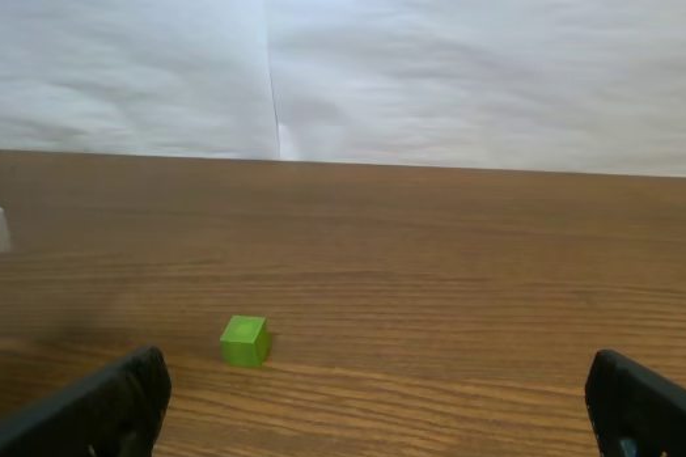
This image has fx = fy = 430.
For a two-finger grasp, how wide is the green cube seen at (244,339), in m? Approx. 0.035 metres
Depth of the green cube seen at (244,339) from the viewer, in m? Approx. 0.304 metres
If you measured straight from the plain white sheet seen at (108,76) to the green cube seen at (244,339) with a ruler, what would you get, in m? Approx. 0.542 metres
